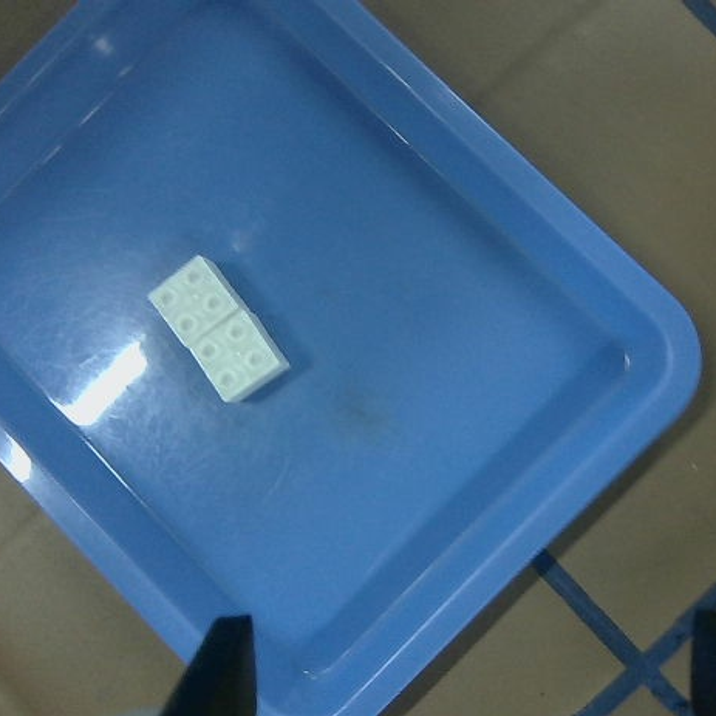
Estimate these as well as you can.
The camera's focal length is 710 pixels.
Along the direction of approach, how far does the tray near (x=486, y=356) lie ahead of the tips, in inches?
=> Approx. 7.4in.
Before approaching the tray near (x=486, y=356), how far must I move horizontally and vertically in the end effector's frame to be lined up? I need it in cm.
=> Right: 2.1cm; up: 4.8cm.
